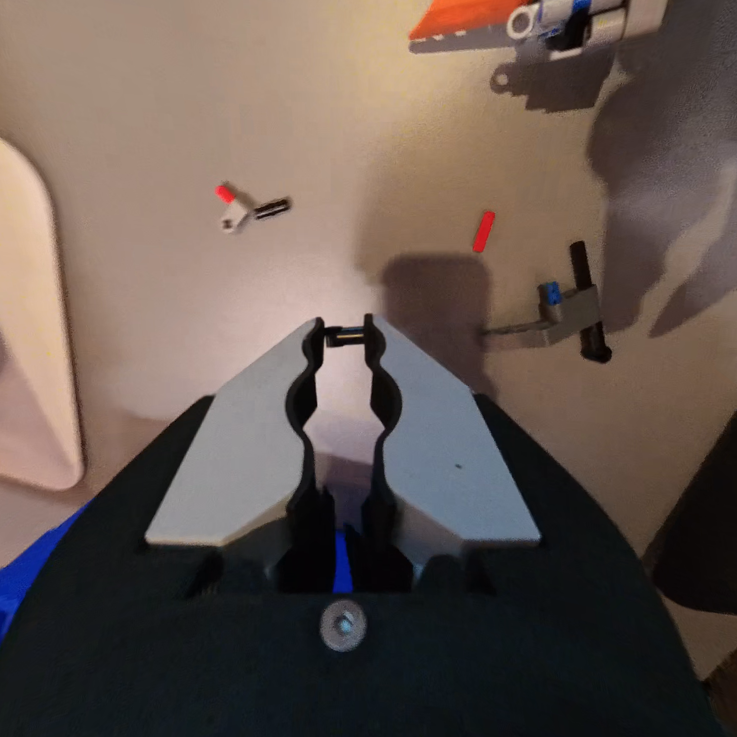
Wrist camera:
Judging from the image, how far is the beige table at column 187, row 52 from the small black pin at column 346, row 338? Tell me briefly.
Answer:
Close to 13.3 cm.
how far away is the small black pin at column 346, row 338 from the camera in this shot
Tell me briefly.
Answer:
Roughly 14.0 cm.
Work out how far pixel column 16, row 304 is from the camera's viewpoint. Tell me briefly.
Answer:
That's 20.0 cm.
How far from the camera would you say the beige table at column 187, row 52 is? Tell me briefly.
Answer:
14.6 cm from the camera.
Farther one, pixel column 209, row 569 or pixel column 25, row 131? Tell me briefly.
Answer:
Pixel column 25, row 131, by depth.
